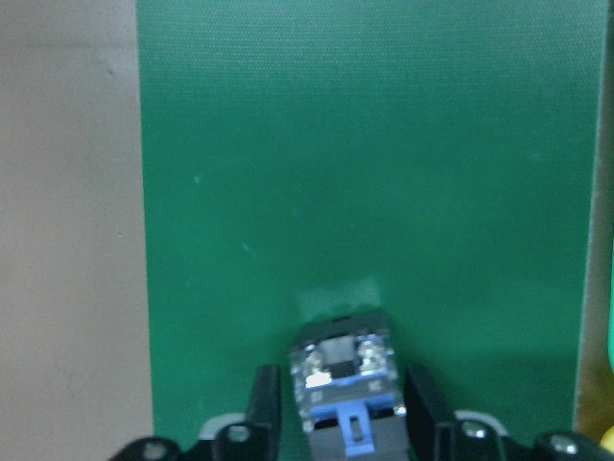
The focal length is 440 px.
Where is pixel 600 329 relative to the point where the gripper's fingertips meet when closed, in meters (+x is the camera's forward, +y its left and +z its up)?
(0.052, -0.127, 0.011)

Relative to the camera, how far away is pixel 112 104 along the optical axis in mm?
219

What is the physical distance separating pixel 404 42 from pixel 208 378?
0.427ft

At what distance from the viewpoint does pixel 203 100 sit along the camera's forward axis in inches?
5.68

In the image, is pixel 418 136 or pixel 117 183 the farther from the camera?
pixel 117 183

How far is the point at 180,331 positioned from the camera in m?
0.15

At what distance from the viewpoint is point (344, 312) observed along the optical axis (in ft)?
0.50

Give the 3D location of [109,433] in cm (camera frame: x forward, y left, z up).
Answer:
(24.2, 11.1, -11.3)

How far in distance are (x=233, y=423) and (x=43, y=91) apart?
195 mm

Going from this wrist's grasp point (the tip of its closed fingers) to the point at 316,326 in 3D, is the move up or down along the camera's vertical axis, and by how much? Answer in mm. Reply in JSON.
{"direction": "up", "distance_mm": 27}

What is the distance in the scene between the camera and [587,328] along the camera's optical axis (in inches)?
8.47

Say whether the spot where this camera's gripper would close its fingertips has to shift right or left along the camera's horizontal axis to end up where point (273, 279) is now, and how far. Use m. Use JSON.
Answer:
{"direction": "left", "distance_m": 0.024}

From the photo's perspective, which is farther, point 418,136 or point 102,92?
point 102,92

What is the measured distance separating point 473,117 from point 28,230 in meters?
0.22

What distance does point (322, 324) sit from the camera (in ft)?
0.49

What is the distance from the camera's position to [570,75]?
0.451 feet

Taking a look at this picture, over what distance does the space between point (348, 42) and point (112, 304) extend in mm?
179

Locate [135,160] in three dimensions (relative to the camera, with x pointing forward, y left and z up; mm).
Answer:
(222, 89, 33)

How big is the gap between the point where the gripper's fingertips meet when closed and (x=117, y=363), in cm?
13.9

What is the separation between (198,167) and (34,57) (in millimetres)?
140

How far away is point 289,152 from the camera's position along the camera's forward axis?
0.475ft

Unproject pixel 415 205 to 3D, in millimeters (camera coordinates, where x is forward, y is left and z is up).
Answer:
(145, -34, 7)

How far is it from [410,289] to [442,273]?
0.01 m

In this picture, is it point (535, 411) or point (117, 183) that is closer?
point (535, 411)

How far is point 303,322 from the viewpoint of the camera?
0.15m
